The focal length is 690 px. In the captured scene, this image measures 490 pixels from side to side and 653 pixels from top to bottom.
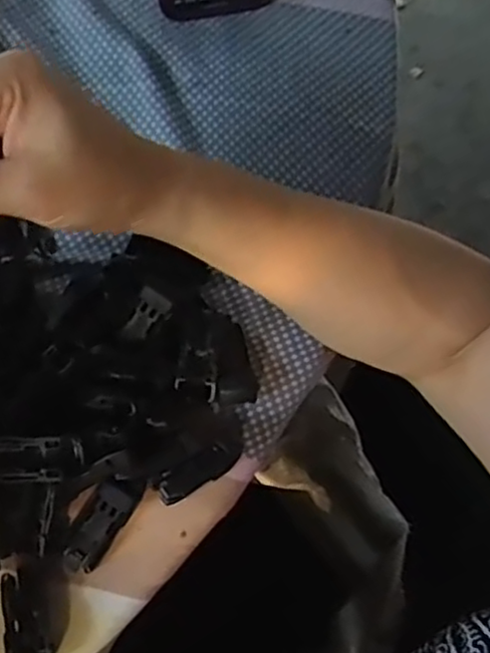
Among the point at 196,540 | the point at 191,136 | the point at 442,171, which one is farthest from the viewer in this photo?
the point at 442,171

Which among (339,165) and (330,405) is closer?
(339,165)

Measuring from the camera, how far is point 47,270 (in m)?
0.390

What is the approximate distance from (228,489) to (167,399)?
0.055 meters

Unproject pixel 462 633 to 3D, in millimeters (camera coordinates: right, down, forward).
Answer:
(107, 151, 334)

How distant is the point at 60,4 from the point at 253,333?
10.17 inches

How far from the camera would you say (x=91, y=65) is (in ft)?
1.486

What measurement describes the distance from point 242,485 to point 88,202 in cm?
16.1

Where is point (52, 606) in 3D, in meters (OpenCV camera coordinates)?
(-0.093, 0.136, 0.319)

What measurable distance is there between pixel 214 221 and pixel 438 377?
0.504 ft

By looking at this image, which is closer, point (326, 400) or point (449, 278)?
point (449, 278)

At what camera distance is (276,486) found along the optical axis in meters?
0.637

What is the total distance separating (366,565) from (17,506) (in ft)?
1.402

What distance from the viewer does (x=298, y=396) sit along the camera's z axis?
1.227 feet

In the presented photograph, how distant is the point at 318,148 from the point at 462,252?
117mm

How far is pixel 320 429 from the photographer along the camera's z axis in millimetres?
591

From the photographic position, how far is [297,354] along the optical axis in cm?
38.3

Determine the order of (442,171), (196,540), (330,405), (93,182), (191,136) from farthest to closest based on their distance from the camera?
(442,171) > (330,405) > (191,136) > (196,540) > (93,182)

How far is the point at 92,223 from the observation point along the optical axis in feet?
0.935

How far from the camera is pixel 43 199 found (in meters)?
0.272

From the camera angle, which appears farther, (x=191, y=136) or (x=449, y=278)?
(x=191, y=136)

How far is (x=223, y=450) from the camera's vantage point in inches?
13.21

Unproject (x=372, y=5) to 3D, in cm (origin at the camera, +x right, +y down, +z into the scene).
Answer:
(8.3, -20.9, 48.7)
